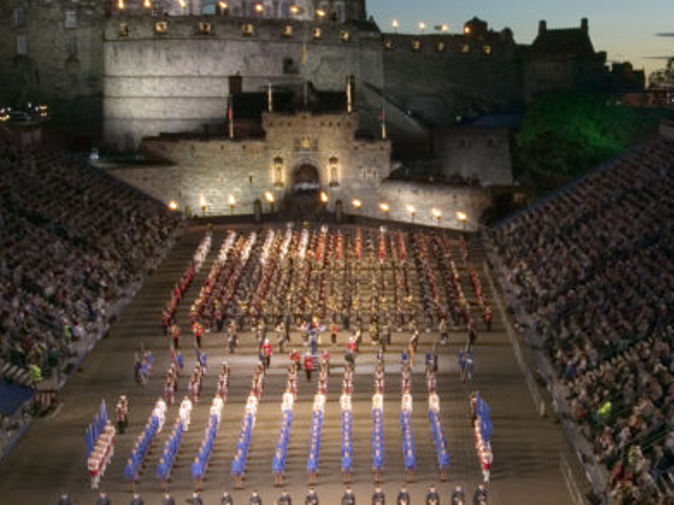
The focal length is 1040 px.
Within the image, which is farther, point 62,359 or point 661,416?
point 62,359

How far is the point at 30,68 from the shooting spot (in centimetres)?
6755

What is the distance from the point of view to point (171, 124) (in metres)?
67.2

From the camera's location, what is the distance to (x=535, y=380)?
29.0 metres

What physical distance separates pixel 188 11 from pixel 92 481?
2182 inches

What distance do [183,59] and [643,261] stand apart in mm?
40703

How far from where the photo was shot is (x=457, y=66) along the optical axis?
72358 millimetres

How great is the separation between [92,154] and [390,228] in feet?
65.4

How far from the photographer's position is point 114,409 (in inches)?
1096

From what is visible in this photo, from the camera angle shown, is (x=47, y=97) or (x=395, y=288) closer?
(x=395, y=288)

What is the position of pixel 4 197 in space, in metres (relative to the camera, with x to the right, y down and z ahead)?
(-13.23, -2.18, 44.14)

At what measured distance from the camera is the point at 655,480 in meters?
20.0

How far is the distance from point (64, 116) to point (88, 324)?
119 feet

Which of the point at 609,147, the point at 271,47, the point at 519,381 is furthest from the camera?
the point at 271,47

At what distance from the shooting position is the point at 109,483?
23.3 metres

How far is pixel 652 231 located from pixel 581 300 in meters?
5.15

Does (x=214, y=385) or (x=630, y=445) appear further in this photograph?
(x=214, y=385)

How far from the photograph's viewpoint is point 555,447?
79.2 feet

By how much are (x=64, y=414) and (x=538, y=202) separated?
28594 millimetres

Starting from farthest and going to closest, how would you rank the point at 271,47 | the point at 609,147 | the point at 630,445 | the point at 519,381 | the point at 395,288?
the point at 271,47 → the point at 609,147 → the point at 395,288 → the point at 519,381 → the point at 630,445

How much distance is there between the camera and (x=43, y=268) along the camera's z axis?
3741 cm

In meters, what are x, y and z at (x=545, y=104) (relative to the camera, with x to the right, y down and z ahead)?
(11.76, -8.37, 58.17)

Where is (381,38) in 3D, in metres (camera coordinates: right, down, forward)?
(3.10, -14.32, 70.76)
